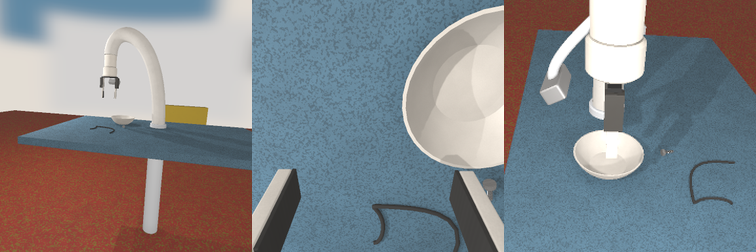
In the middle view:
Does pixel x=404, y=82 lie farther from the camera than the bolt located at x=490, y=187? Format: JSON

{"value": false}

whats closer to the camera the bowl located at x=491, y=87 or pixel x=375, y=162
Format: JSON

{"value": "bowl located at x=491, y=87"}

Taking depth into account, what's the distance between the bowl located at x=491, y=87 and the bolt located at x=490, y=187, in mm? Format: JSON

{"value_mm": 119}

Find the depth of pixel x=318, y=73. In mm, please. Format: JSON

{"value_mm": 231}

Tell me how far into the scene pixel x=257, y=47 sits, measured from the camera. In mm, please. Format: JSON

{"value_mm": 219}

Pixel x=437, y=13 is how far from the camera, in mm? Format: JSON

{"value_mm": 208}

